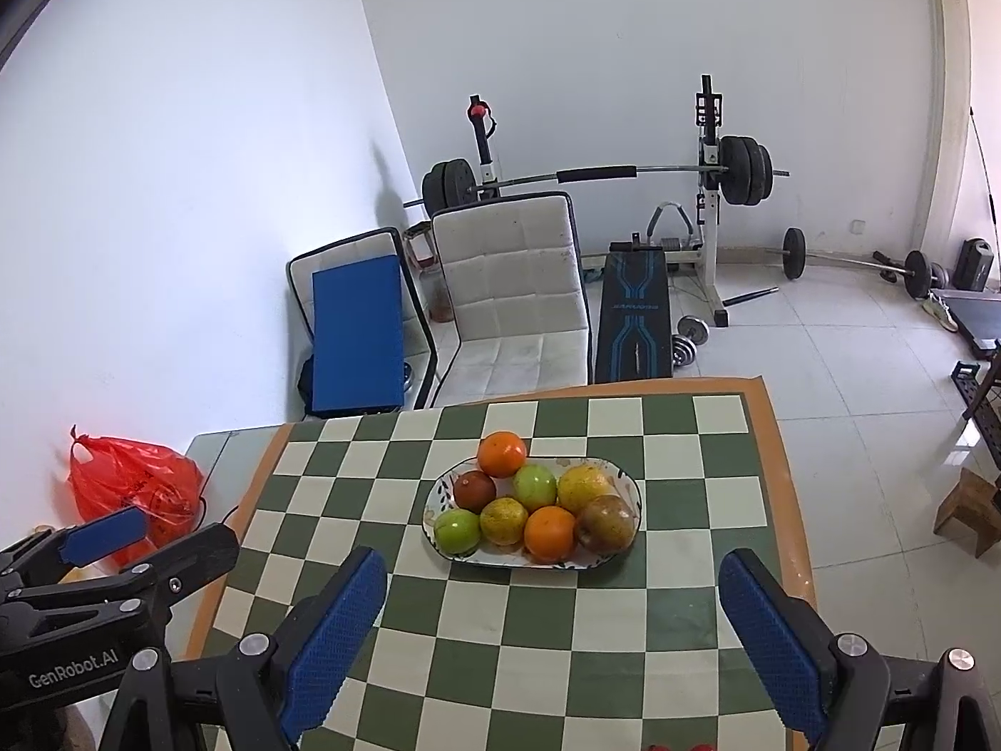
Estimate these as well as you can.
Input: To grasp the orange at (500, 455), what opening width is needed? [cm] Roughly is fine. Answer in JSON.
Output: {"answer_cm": 6}
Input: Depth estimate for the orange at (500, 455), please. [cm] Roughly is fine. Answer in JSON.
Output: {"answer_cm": 55}
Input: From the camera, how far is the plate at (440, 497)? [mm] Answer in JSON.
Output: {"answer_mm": 580}
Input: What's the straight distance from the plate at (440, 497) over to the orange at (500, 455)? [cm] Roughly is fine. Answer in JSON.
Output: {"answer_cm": 11}
